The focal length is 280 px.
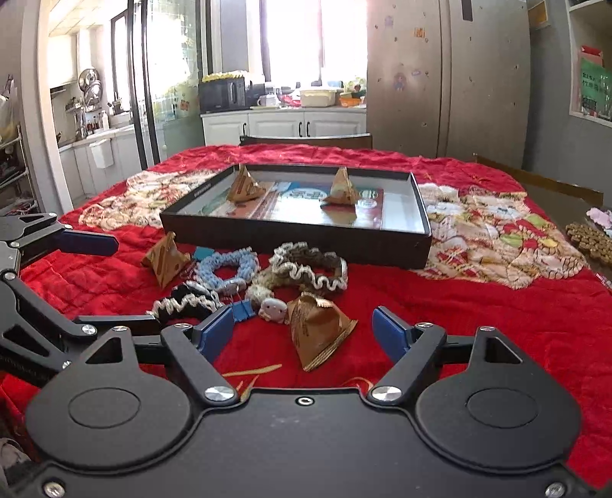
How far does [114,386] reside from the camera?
0.160 ft

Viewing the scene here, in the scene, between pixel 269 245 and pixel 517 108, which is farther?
pixel 517 108

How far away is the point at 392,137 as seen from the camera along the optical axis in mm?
1405

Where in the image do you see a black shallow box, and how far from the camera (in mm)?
(419, 245), 265 mm

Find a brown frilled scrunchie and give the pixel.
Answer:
(310, 264)

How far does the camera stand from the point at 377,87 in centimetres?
130.1

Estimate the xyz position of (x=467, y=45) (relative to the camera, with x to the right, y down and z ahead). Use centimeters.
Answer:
(82.9, -98.6, 100.9)

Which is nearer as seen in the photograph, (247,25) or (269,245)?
(269,245)

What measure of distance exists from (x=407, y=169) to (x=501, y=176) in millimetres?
249

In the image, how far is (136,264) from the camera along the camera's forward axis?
302 millimetres

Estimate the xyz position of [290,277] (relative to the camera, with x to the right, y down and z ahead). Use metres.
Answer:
(-0.011, 0.031, 0.240)

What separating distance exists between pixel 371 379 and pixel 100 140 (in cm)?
338.7

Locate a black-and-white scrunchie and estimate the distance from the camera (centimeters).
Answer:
(184, 303), 19.8 centimeters

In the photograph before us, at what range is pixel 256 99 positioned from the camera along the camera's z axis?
2065 millimetres

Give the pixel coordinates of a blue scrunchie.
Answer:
(230,266)

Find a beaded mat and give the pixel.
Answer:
(589, 239)

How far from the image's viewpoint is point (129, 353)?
6.4 centimetres

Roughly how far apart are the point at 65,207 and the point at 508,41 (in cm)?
252.1

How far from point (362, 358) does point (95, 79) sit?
4.400 m

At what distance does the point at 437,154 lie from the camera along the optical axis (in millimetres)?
1357

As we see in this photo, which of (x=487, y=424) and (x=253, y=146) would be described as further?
(x=253, y=146)

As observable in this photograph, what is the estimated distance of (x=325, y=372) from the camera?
0.590 feet
